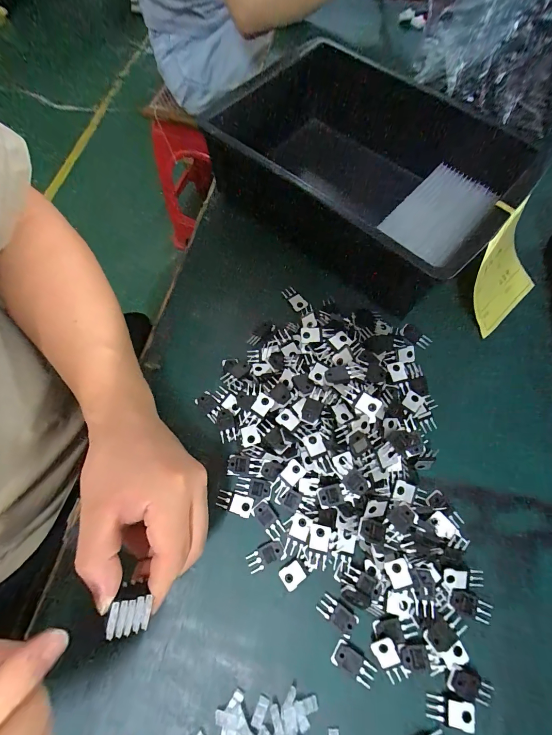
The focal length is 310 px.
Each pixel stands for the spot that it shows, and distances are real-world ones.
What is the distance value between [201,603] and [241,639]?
0.038 m

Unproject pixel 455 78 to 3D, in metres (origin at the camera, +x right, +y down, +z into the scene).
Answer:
(0.231, -0.374, 0.404)

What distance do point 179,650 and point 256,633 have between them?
5.7cm

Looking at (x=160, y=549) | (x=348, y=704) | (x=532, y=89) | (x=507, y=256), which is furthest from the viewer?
(x=532, y=89)

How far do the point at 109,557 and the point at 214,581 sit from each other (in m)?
0.091

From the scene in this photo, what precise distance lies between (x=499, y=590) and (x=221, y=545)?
0.716ft

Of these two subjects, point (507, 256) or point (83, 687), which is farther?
point (507, 256)

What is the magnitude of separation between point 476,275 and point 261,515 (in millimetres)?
287

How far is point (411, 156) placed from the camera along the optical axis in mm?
481

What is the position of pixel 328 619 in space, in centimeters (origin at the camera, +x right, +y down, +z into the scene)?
(3.9, 18.8, 23.4)

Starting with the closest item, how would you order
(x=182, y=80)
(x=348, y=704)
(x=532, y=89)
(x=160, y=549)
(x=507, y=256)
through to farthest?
1. (x=160, y=549)
2. (x=348, y=704)
3. (x=507, y=256)
4. (x=532, y=89)
5. (x=182, y=80)

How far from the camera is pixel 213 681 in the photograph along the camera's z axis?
0.735 feet

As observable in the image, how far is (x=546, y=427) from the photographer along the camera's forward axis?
0.293 metres

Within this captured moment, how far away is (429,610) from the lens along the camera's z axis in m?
0.229

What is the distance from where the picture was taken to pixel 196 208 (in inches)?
42.67

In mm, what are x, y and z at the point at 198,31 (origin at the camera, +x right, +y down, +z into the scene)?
(-179, -780, 726)

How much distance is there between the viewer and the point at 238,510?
10.22 inches

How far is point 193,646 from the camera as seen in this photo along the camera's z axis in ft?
0.755

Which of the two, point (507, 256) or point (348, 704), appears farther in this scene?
point (507, 256)

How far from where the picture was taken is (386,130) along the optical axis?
42.2cm

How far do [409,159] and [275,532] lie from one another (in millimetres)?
553

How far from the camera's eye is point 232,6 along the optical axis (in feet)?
2.177

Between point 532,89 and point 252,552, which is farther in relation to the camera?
point 532,89
